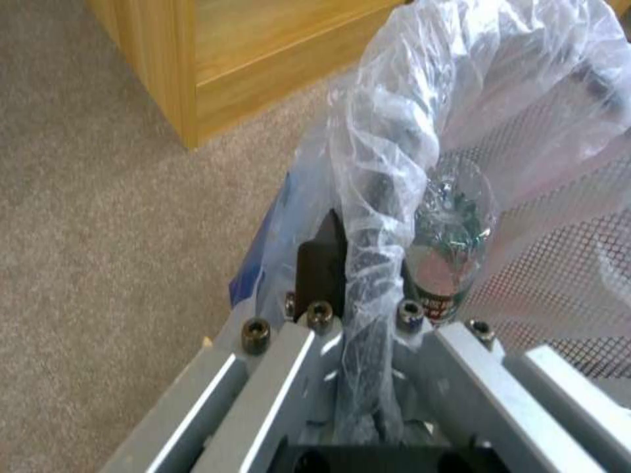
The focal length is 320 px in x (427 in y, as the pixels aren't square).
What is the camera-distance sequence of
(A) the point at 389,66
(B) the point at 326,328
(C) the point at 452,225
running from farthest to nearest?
1. (C) the point at 452,225
2. (A) the point at 389,66
3. (B) the point at 326,328

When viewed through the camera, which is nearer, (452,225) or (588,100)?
(588,100)

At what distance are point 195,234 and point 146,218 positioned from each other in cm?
6.9

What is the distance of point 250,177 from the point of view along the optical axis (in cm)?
53.0

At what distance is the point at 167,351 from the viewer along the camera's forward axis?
15.16 inches

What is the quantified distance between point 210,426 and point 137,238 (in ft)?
1.377

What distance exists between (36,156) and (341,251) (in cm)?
52.9

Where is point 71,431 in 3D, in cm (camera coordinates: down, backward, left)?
(15.0, -33.0, 25.1)

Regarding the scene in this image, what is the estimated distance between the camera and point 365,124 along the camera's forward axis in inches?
4.61

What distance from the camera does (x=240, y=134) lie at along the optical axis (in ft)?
1.842

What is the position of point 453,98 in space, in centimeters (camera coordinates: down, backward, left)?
(-4.4, -13.2, -5.8)

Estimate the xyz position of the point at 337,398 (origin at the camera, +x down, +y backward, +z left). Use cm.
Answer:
(3.8, -10.1, -0.7)

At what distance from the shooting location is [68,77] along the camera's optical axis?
0.519m

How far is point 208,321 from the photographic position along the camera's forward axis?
41.2cm

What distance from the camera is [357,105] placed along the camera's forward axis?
120 mm

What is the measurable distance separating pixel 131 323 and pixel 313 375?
1.230 feet

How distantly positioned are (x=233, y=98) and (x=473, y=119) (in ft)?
1.443

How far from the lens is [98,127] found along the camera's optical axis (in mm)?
493

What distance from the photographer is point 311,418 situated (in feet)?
0.311

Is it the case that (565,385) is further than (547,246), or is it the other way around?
(547,246)

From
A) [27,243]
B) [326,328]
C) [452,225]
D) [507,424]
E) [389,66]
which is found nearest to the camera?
[507,424]

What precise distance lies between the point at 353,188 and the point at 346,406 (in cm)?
5.4

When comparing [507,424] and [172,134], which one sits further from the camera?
[172,134]
